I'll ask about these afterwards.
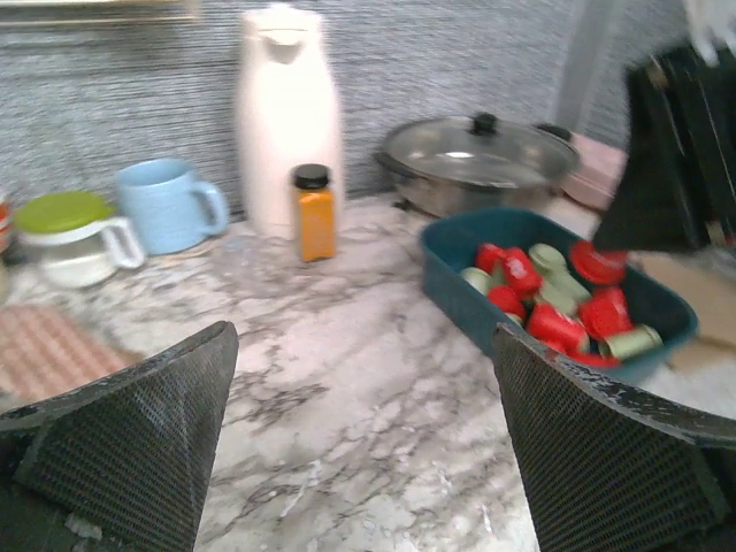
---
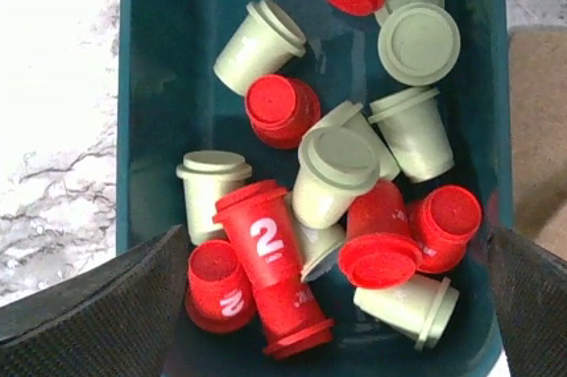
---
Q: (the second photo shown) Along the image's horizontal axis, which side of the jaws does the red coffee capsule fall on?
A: Right.
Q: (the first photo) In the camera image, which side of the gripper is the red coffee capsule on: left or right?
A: Right.
